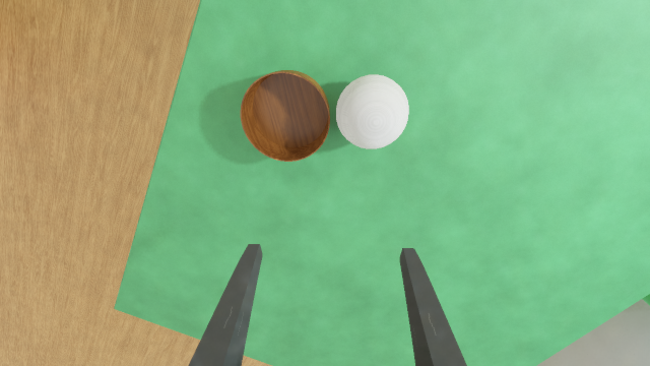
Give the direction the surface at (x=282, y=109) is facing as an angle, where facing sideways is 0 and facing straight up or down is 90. Around 90 deg.
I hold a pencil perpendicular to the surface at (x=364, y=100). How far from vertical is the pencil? Around 37 deg.
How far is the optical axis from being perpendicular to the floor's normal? Around 63 deg.
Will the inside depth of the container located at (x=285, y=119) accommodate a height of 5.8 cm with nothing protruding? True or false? False.
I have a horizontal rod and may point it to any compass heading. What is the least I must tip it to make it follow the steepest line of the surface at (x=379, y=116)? Around 9 deg.
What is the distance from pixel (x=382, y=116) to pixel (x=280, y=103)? Around 9.4 cm.
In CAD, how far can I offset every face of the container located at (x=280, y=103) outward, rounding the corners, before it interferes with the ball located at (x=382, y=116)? Around 0.5 cm.
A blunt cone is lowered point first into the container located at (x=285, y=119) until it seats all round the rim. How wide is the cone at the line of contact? Around 6.9 cm.
